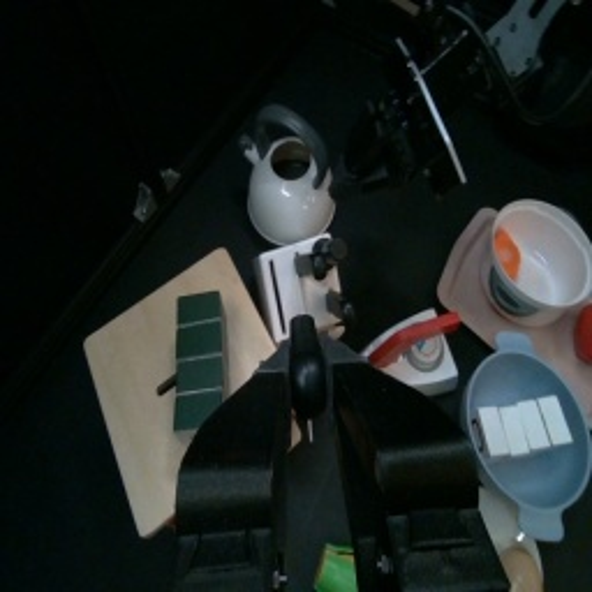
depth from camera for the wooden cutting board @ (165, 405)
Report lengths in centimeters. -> 30
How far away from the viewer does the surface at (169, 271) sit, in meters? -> 0.48
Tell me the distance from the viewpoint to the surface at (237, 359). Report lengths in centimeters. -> 32
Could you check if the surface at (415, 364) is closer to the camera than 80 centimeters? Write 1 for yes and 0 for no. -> 1
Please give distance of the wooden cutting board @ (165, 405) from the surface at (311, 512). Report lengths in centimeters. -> 18
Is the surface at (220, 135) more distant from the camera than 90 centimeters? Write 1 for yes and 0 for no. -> 0
